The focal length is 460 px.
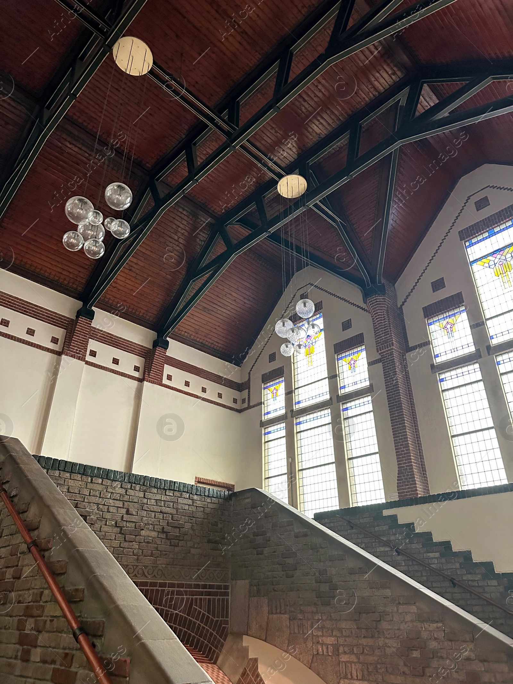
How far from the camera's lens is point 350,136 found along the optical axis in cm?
881

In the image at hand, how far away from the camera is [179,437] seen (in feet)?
40.1

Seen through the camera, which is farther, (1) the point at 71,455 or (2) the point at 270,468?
(2) the point at 270,468

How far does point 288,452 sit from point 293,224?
19.7 feet

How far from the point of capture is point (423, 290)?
35.4 feet

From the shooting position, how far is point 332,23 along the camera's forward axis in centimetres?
714

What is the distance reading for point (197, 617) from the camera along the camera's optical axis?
6.61 m

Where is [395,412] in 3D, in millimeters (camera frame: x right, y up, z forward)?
(3054, -1546, 9977)

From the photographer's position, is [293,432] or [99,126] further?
[293,432]

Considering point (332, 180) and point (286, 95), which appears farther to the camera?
point (332, 180)

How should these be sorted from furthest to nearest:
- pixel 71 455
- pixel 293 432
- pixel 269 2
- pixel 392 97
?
pixel 293 432, pixel 71 455, pixel 392 97, pixel 269 2

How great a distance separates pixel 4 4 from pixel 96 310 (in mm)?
6497

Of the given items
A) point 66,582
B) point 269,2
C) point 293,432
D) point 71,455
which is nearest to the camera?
point 66,582

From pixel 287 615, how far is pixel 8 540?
3.68 m

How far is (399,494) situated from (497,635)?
16.4ft

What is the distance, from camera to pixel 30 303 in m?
10.7

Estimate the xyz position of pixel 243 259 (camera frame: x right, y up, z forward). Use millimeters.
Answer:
(-378, 2352, 12938)

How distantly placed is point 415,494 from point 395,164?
21.8 ft

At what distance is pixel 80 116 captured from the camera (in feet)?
28.9

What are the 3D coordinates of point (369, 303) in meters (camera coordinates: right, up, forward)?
(2.75, 0.93, 11.07)

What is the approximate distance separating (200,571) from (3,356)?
20.9 ft

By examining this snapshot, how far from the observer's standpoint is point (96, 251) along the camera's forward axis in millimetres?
5262

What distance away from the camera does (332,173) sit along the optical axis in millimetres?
10391
